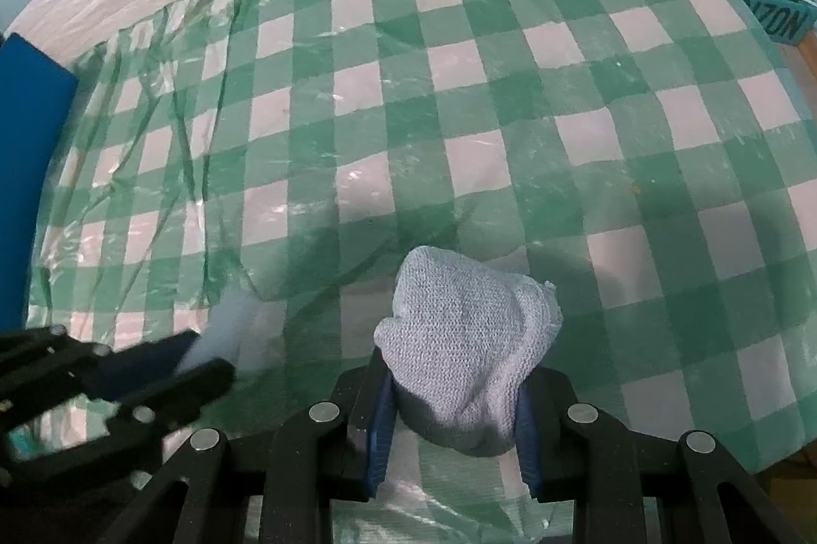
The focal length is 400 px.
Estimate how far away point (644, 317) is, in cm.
15.9
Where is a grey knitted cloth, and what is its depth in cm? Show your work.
Position in the image: (468, 328)
Endpoints: (383, 319), (526, 377)
Size in the image = √((526 - 383)² + (377 - 319)²) = 154 px
Real size ≈ 3.8 cm
Depth = focal length × real size / size in the image = 400 × 3.8 / 154 = 9.9 cm
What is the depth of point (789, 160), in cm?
15.7
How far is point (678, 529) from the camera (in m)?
0.050
